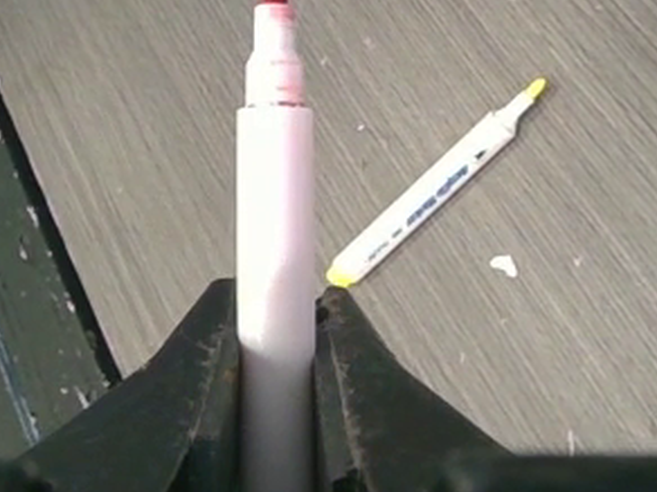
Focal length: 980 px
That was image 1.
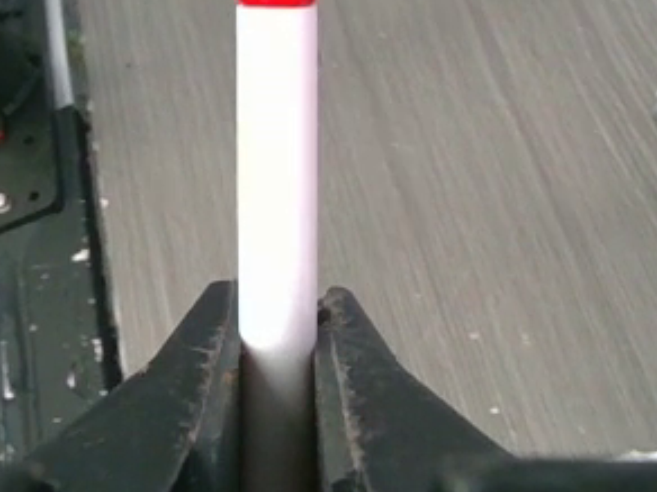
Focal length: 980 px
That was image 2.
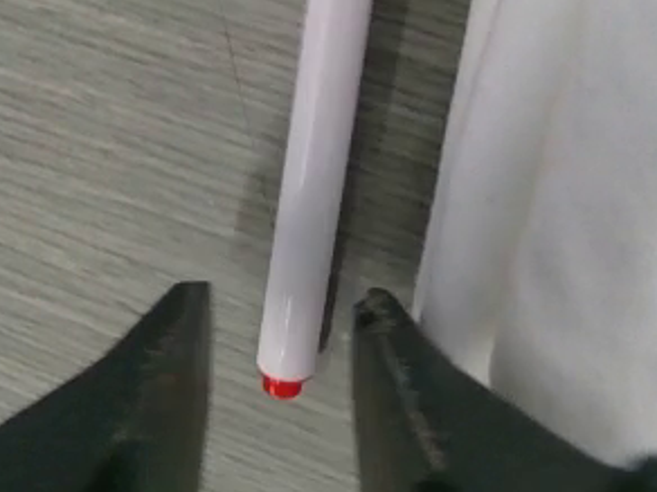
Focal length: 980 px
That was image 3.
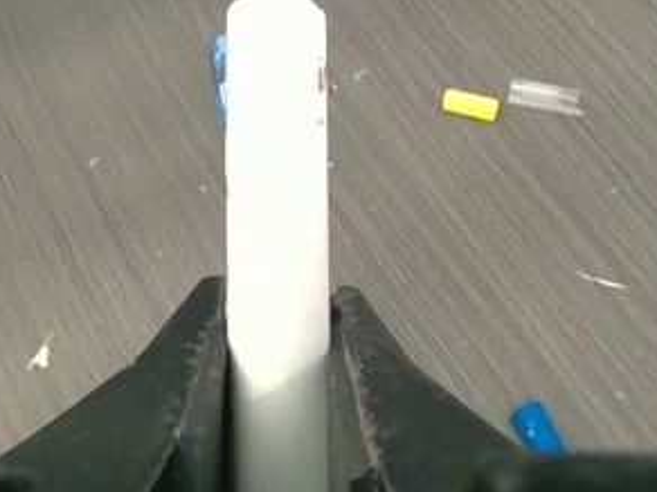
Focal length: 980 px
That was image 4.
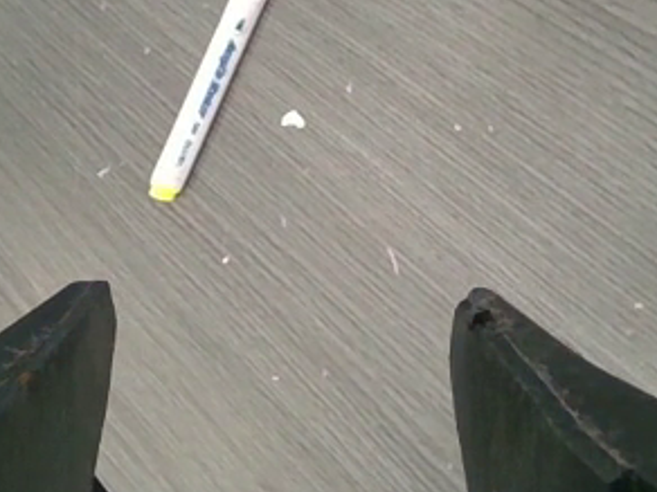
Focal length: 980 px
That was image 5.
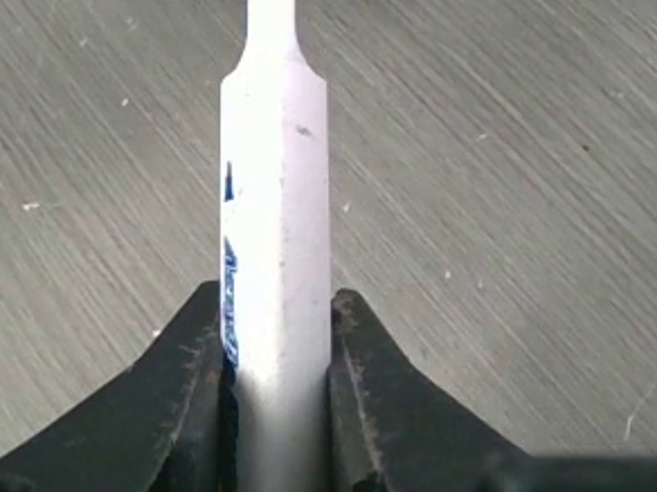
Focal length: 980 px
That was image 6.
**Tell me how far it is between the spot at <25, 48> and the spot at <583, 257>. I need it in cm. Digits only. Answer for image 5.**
28.2

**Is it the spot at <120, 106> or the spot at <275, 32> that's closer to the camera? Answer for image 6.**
spot at <275, 32>

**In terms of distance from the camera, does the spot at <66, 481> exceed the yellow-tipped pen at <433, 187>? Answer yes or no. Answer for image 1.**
no

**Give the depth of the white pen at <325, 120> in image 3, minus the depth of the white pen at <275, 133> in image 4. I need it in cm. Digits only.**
3.1

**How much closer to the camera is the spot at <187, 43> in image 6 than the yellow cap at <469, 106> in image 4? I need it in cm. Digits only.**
17.3

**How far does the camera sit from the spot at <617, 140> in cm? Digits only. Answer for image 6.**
33.7

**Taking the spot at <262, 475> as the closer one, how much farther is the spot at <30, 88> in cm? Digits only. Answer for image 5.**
6.8

